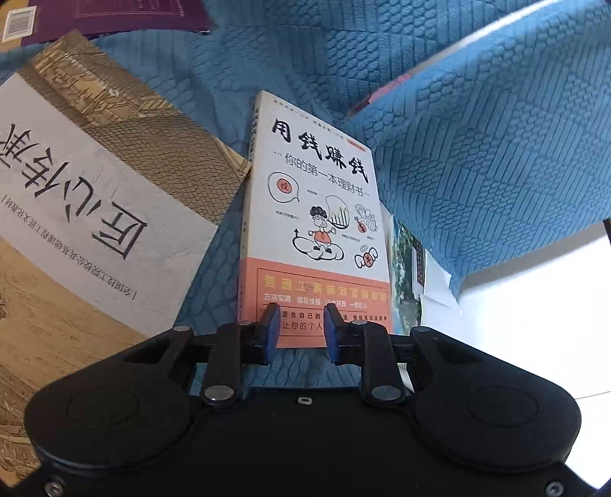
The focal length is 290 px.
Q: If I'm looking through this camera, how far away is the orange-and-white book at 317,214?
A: about 23.6 centimetres
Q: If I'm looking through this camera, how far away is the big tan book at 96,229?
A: about 12.7 centimetres
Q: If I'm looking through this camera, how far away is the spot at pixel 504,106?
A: about 23.3 centimetres
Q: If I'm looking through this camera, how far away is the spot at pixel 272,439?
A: about 4.7 centimetres
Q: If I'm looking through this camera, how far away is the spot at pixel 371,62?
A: about 26.8 centimetres
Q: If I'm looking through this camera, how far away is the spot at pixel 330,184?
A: about 25.8 centimetres
